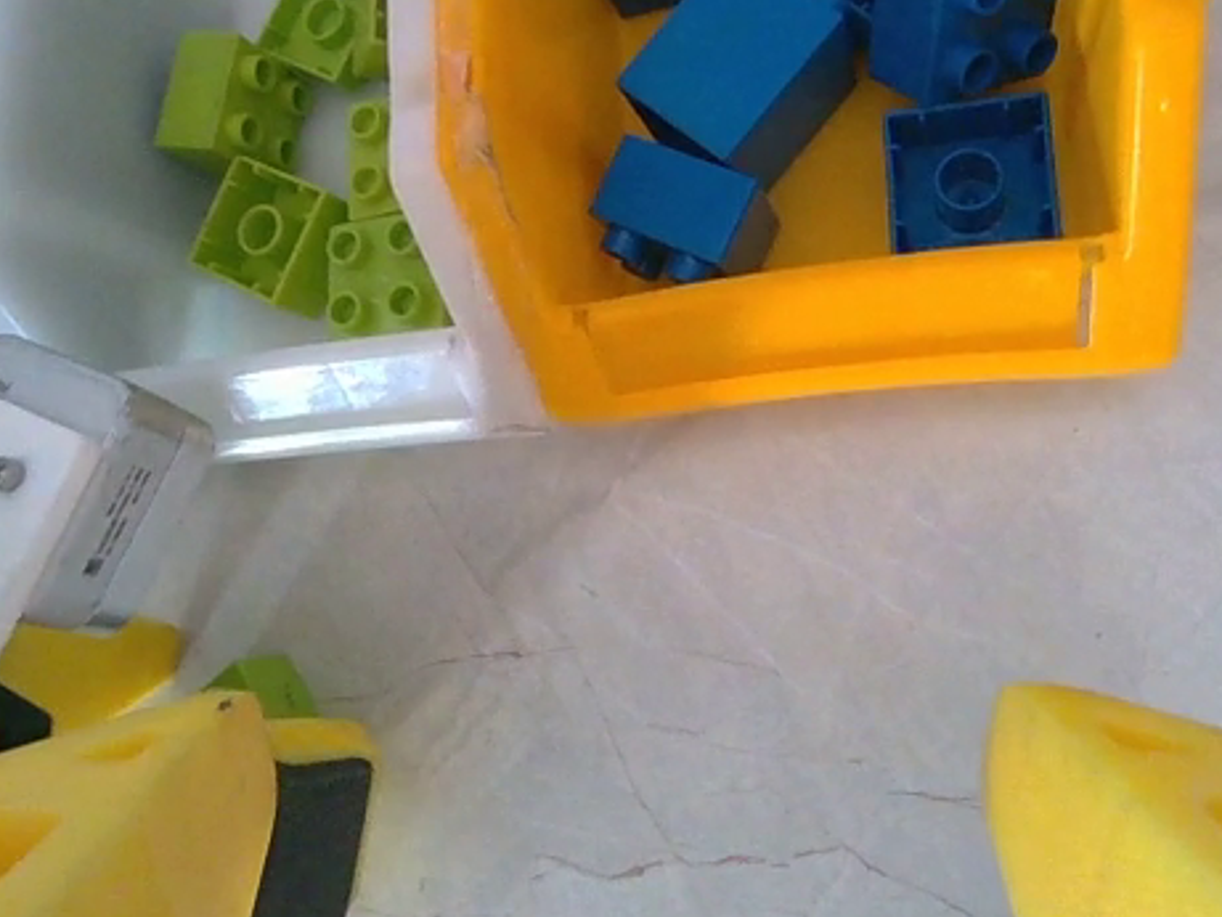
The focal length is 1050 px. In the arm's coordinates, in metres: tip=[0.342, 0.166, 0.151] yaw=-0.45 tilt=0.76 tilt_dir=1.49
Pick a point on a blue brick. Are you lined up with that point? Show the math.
Blue brick: pixel (746, 70)
Spot straight below the gripper: (834, 662)
Gap right in the image ≈ -0.006 m
Gap up in the image ≈ 0.119 m
Image right, in the arm's axes = (cos(yaw), sin(yaw)) = (cos(-0.45), sin(-0.45)) = (0.900, -0.435)
Image up, in the arm's axes = (-sin(yaw), cos(yaw)) = (0.435, 0.900)
Move = gap right × image right + gap up × image up = -0.006 × (0.900, -0.435) + 0.119 × (0.435, 0.900) = (0.046, 0.110) m
New position = tip + move = (0.342, 0.166) + (0.046, 0.110) = (0.388, 0.276) m
Length of the move = √(0.046² + 0.110²) = 0.119 m
Lined up (within 0.02 m)? 0.119 ≥ 0.02, so no
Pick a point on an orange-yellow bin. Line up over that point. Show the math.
Orange-yellow bin: pixel (841, 314)
Spot straight below the gripper: (834, 662)
Gap right in the image ≈ 0.010 m
Gap up in the image ≈ 0.064 m
Image right, in the arm's axes = (cos(yaw), sin(yaw)) = (cos(-0.45), sin(-0.45)) = (0.900, -0.435)
Image up, in the arm's axes = (-sin(yaw), cos(yaw)) = (0.435, 0.900)
Move = gap right × image right + gap up × image up = 0.010 × (0.900, -0.435) + 0.064 × (0.435, 0.900) = (0.037, 0.053) m
New position = tip + move = (0.342, 0.166) + (0.037, 0.053) = (0.379, 0.219) m
Length of the move = √(0.037² + 0.053²) = 0.065 m
Lined up already (within 0.02 m)? 0.065 ≥ 0.02, so no
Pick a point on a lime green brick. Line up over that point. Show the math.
Lime green brick: pixel (239, 102)
Spot straight below the gripper: (834, 662)
Gap right in the image ≈ -0.141 m
Gap up in the image ≈ 0.140 m
Image right, in the arm's axes = (cos(yaw), sin(yaw)) = (cos(-0.45), sin(-0.45)) = (0.900, -0.435)
Image up, in the arm's axes = (-sin(yaw), cos(yaw)) = (0.435, 0.900)
Move = gap right × image right + gap up × image up = -0.141 × (0.900, -0.435) + 0.140 × (0.435, 0.900) = (-0.066, 0.187) m
New position = tip + move = (0.342, 0.166) + (-0.066, 0.187) = (0.276, 0.353) m
Length of the move = √((-0.066)² + 0.187²) = 0.198 m
Lined up already (within 0.02 m)? 0.198 ≥ 0.02, so no
